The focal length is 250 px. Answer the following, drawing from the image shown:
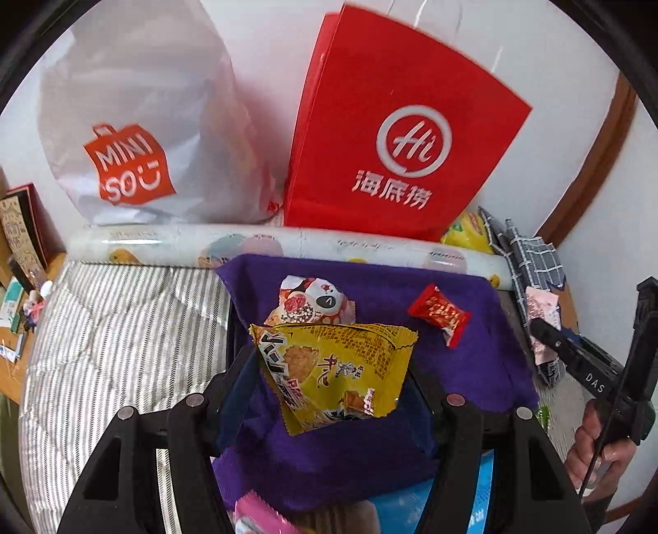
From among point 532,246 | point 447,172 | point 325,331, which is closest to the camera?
point 325,331

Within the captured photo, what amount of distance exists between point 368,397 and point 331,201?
0.765ft

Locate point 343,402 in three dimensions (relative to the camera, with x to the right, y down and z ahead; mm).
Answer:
(8, 48, 95)

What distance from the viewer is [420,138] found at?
0.698ft

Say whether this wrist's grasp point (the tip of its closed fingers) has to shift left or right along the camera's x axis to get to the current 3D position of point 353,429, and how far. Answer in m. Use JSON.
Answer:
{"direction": "right", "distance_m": 0.024}

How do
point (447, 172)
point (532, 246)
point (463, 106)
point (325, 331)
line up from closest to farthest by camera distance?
point (325, 331) < point (463, 106) < point (447, 172) < point (532, 246)

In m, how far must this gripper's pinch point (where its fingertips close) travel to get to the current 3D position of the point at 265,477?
0.107

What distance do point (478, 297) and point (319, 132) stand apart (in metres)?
0.287

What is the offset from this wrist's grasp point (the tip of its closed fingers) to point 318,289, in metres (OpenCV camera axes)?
(-0.004, -0.032, 0.059)

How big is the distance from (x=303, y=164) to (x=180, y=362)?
0.222 m

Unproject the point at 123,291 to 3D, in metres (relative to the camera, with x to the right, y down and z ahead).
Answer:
(-0.206, 0.006, 0.199)

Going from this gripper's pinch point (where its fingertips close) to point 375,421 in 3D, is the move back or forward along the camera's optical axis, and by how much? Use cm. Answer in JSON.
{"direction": "forward", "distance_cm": 6.0}

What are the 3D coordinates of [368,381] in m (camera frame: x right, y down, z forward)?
(0.017, 0.038, 0.094)

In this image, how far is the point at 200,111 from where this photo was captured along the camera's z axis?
143mm

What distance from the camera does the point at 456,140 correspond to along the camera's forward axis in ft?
0.693

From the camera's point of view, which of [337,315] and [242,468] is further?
[337,315]

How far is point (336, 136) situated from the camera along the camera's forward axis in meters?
0.215

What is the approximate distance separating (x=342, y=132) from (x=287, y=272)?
0.480 ft

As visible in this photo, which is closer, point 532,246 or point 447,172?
point 447,172

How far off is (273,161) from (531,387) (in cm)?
45.4

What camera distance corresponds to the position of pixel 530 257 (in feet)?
1.232

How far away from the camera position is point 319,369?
0.334 ft

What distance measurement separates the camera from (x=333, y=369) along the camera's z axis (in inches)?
3.94

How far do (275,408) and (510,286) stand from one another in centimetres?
41.4

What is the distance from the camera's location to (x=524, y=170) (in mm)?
368

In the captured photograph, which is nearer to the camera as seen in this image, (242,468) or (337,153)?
(242,468)

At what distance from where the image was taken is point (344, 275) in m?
0.254
